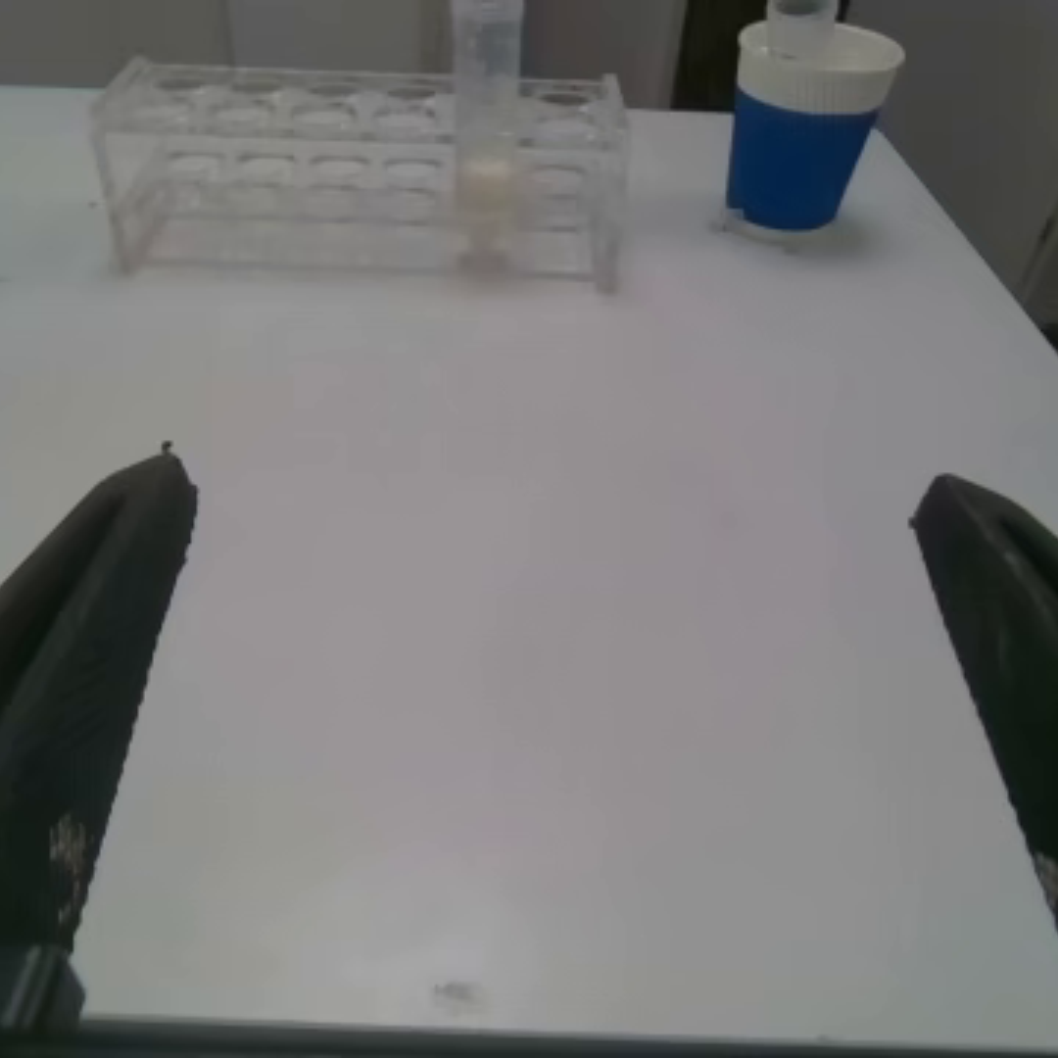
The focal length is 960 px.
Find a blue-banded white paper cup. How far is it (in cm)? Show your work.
Position in the image: (812, 98)
Edges: (736, 124), (867, 136)
Size in pixels = √((867 - 736)² + (136 - 124)²) = 132 px
Actual size ≈ 6.3 cm
Distance = focal length × actual size / size in pixels = 960 × 6.3 / 132 = 45.8 cm
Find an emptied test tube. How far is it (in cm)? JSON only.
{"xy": [486, 107], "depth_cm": 42.5}
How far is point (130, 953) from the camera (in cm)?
22.0
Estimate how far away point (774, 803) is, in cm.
25.3
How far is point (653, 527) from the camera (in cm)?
33.3
